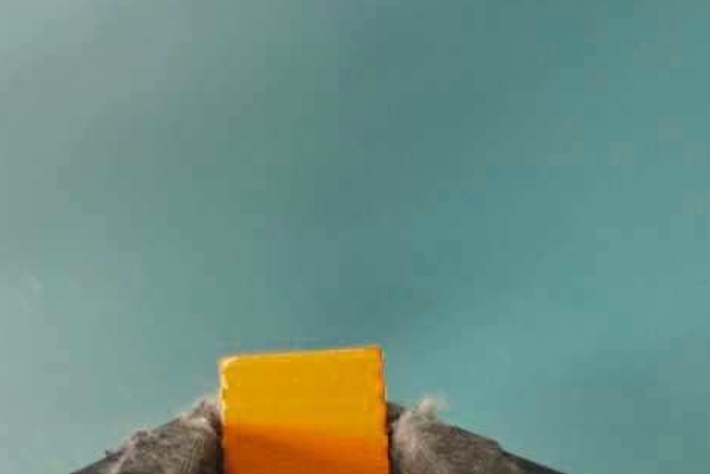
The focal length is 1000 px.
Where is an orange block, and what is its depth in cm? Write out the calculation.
Location: (304, 414)
Edge pixels: (224, 436), (386, 427)
Size in the image = √((386 - 224)² + (436 - 427)²) = 162 px
True size ≈ 2.2 cm
Distance from the camera = focal length × true size / size in the image = 1000 × 2.2 / 162 = 13.6 cm
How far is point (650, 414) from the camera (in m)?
0.24
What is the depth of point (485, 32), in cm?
25.0
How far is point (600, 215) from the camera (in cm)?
24.6
